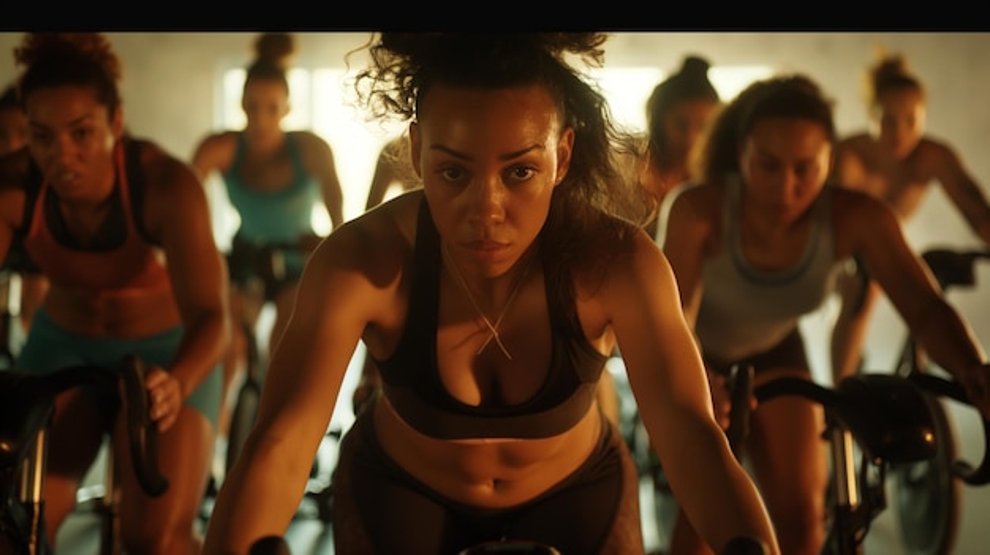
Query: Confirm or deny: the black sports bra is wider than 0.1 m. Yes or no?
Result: Yes
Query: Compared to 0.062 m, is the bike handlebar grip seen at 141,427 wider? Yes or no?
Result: No
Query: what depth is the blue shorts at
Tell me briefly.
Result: Estimated at 3.1 m.
